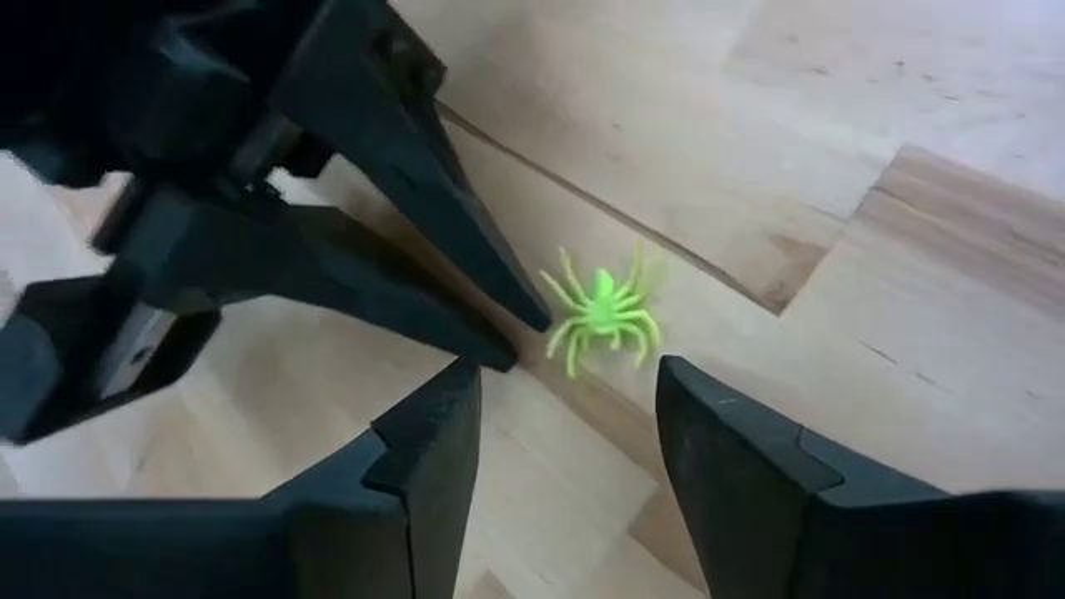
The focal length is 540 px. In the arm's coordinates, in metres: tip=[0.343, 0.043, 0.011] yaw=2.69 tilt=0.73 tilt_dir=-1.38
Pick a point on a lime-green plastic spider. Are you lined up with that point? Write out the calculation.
Lime-green plastic spider: at (611, 315)
Where the gripper would land if lowered straight down: (616, 393)
Gap right in the picture ≈ -0.001 m
Gap up in the picture ≈ 0.018 m
Picture right, in the arm's axes = (cos(yaw), sin(yaw)) = (cos(2.69), sin(2.69)) = (-0.900, 0.436)
Picture up, in the arm's axes = (-sin(yaw), cos(yaw)) = (-0.436, -0.900)
Move = gap right × picture right + gap up × picture up = -0.001 × (-0.900, 0.436) + 0.018 × (-0.436, -0.900) = (-0.007, -0.017) m
Target = tip + move = (0.343, 0.043) + (-0.007, -0.017) = (0.336, 0.026) m
Length of the move = √((-0.007)² + (-0.017)²) = 0.018 m
Lined up (within 0.02 m)? 0.018 < 0.02, so yes
